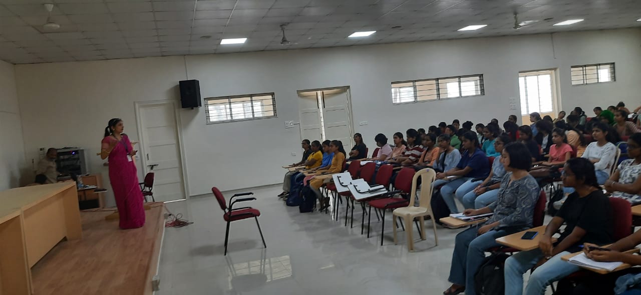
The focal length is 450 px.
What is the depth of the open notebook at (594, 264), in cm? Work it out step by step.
Endpoints: (571, 257), (616, 268)
Physical span ≈ 23.4 cm
Apparent span = sqrt((616 - 571)^2 + (268 - 257)^2) = 46 px
Depth = focal length * physical span / apparent span = 450 * 23.4 / 46 = 228.9 cm
